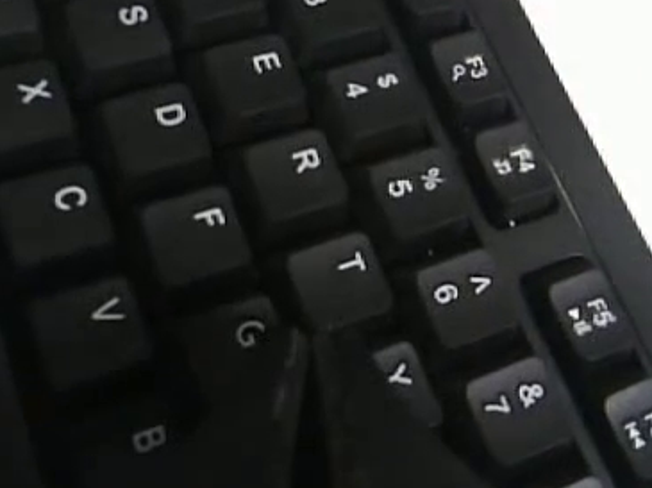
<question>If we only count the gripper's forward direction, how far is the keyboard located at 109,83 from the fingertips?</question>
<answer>~40 mm</answer>
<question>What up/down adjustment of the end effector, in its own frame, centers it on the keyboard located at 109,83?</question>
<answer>up 40 mm</answer>
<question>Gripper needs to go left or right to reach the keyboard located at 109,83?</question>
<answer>left</answer>
